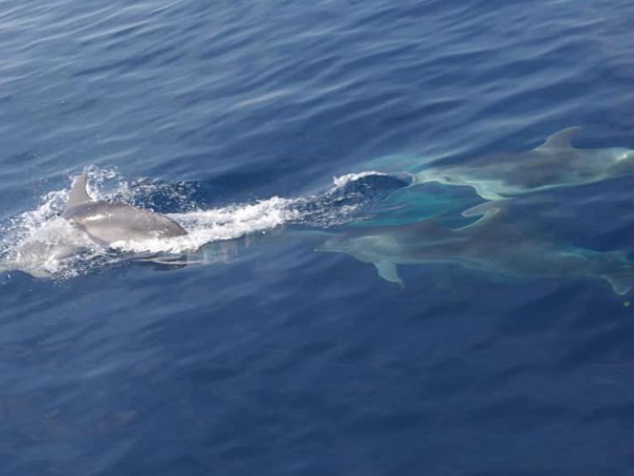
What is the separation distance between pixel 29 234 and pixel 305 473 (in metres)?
9.56

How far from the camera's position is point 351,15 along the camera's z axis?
1119 inches

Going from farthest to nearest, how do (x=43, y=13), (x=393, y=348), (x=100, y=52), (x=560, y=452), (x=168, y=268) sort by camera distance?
(x=43, y=13) > (x=100, y=52) > (x=168, y=268) > (x=393, y=348) > (x=560, y=452)

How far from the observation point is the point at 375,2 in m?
29.2

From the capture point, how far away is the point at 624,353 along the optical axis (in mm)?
12723

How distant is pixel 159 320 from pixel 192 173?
212 inches

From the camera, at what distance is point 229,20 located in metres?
30.3

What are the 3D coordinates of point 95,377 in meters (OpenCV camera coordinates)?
(-3.32, 2.09, 14.62)

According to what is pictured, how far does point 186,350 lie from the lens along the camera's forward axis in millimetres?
14779

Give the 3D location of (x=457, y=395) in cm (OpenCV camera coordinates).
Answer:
(179, 201, 1255)

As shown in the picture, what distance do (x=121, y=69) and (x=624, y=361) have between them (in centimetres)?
1922

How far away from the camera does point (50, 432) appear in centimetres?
1360

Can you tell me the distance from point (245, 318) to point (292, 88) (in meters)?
10.1

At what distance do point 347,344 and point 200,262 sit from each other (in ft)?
13.7

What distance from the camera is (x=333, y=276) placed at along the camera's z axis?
16.1 meters

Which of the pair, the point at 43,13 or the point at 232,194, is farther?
the point at 43,13

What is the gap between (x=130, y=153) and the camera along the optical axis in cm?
2204

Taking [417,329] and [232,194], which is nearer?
[417,329]

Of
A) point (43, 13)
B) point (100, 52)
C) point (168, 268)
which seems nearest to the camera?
point (168, 268)

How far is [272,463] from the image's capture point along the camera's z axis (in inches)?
472

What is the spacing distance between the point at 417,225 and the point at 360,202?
5.23 ft

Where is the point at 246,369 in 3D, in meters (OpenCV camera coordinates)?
(-1.00, 1.88, 13.94)

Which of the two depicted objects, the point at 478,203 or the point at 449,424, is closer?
the point at 449,424
